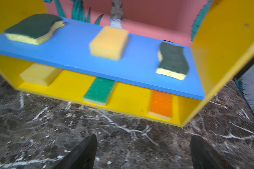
Where is the yellow sponge at (x=109, y=42) vertically relative to where my hand is pointing, in the wrist camera image? Report lengths in m.
Answer: Roughly 0.041 meters up.
After going 0.3 meters forward, am I still short of the orange sponge at (x=160, y=104)?
Answer: nope
Side offset from my fingertips to the yellow sponge at (x=109, y=42)? Report lengths in m.
Answer: It's 0.076 meters left.
need to line the fingers up with the green sponge at (x=99, y=92), which way, left or right?
Answer: Confirmed: left.
How much distance separates the camera from the green sponge at (x=99, y=92)? Report lengths in m.
Answer: 0.332 meters.
teleop check: sideways distance from claw to the orange sponge at (x=160, y=104)? Report lengths in m.
Answer: My estimate is 0.058 meters right.
how much further forward from fingertips to the yellow sponge at (x=109, y=42)
Report lengths in m.
Answer: The yellow sponge at (x=109, y=42): 0.207 meters.
